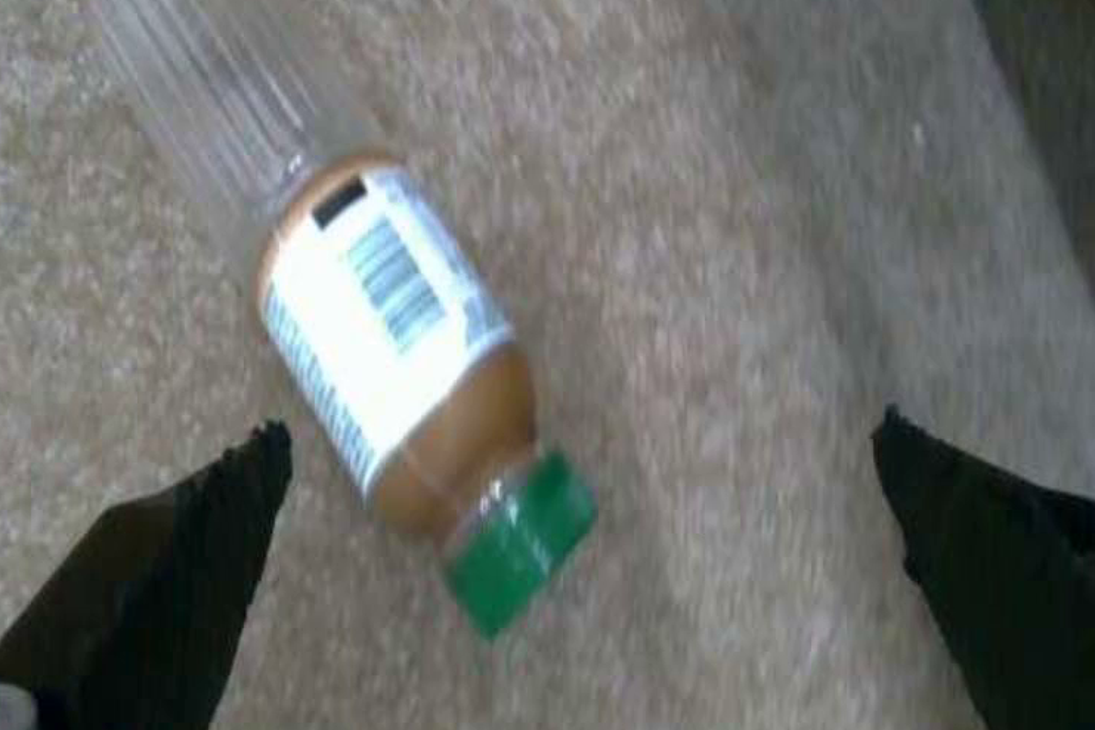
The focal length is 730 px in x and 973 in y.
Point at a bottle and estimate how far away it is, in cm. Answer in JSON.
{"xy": [381, 319], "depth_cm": 17.1}
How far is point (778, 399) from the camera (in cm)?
24.8
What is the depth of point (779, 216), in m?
0.268
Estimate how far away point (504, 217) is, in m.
0.245
